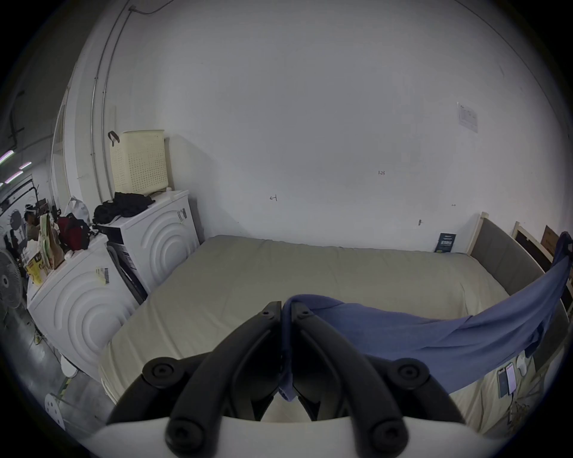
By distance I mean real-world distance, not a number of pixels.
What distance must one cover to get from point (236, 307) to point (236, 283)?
143mm

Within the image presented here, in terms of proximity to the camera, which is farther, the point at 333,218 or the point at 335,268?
the point at 333,218

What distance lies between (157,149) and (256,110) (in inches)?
30.39

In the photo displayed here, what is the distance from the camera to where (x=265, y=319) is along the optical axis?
0.09 metres

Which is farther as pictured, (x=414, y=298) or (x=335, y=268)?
(x=335, y=268)

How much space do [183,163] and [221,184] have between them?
1.263 ft

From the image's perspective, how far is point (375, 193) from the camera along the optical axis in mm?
908

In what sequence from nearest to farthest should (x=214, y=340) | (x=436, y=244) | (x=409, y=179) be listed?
(x=214, y=340), (x=409, y=179), (x=436, y=244)

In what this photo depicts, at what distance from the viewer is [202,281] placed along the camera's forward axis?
74.3 cm

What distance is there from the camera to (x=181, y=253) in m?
1.01

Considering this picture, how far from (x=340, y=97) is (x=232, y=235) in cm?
115.4

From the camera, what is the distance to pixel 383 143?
2.533ft

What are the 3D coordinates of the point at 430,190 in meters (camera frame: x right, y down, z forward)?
(0.910, -0.244, 0.801)

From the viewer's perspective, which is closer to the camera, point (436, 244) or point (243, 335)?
point (243, 335)

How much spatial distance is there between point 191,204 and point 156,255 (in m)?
0.57

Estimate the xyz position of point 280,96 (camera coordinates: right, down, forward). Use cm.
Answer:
(-3.8, -76.1, 77.8)

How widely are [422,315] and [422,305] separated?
61mm

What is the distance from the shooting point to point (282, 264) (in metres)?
0.87

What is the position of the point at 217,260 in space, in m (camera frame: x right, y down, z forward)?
(-0.391, 0.176, 0.893)

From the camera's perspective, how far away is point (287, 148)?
0.91 m

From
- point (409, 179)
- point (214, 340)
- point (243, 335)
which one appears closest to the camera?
point (243, 335)

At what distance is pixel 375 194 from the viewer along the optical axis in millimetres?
910

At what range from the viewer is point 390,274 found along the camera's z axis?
0.76m
